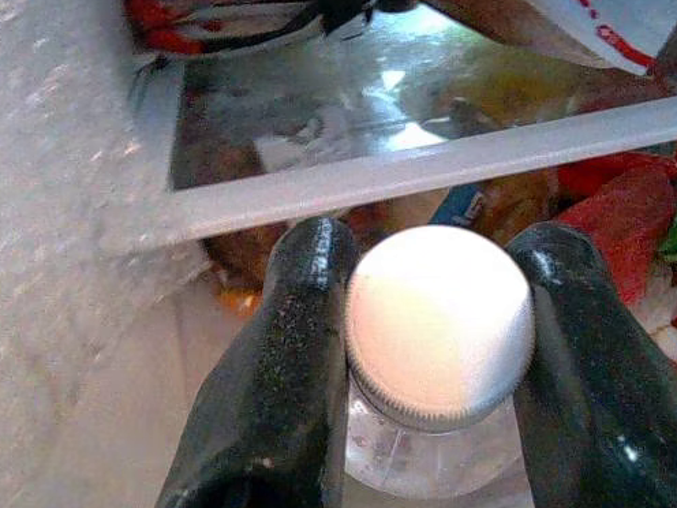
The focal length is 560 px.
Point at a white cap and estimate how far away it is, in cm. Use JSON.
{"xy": [440, 299], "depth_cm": 8.0}
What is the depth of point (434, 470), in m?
0.100
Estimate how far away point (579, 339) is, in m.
0.067
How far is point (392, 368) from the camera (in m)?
0.076
